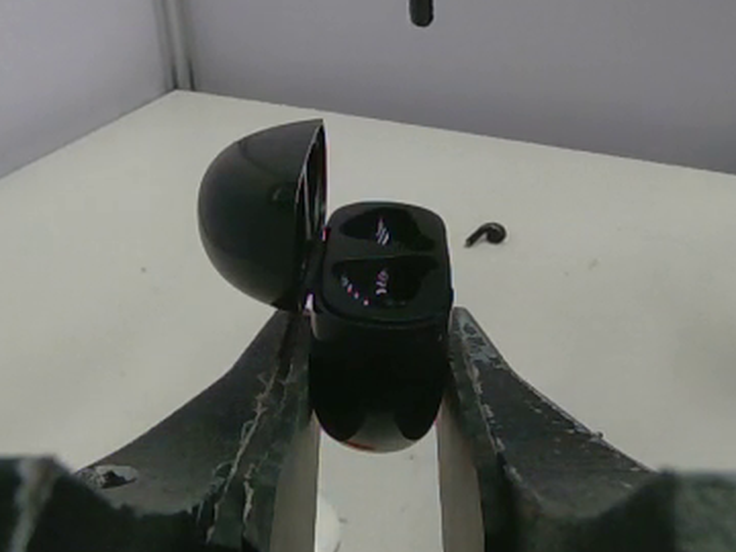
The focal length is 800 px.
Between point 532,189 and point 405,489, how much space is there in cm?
35.3

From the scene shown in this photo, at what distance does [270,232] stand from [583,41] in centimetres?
71.0

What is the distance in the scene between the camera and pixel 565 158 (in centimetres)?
73.8

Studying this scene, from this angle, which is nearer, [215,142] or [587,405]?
[587,405]

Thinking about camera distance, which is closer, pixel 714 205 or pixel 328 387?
pixel 328 387

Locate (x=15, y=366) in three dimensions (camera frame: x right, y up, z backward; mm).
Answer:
(-220, -56, -506)

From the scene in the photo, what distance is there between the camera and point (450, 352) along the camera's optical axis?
0.389ft

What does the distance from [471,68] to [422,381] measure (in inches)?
29.00

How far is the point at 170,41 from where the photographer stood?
0.938 meters

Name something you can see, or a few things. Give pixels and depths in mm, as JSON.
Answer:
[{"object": "black earbud", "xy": [487, 232], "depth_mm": 618}]

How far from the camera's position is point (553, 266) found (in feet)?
1.906

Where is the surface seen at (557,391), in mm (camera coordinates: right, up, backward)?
(110, -67, -468)

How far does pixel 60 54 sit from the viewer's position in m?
0.805

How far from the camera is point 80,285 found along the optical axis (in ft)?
1.907

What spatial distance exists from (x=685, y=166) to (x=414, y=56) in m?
0.295

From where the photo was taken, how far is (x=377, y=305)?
0.367 feet

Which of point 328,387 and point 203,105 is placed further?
point 203,105

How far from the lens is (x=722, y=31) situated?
69.2 centimetres
